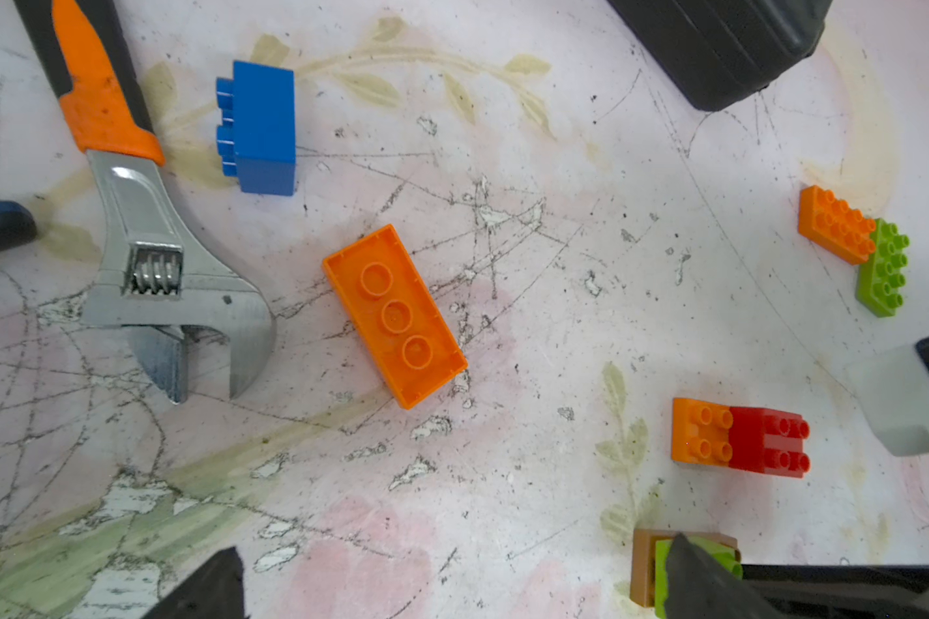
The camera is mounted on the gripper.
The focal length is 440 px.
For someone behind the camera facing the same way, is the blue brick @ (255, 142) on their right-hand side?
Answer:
no
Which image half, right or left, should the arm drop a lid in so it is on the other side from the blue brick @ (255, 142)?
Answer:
right
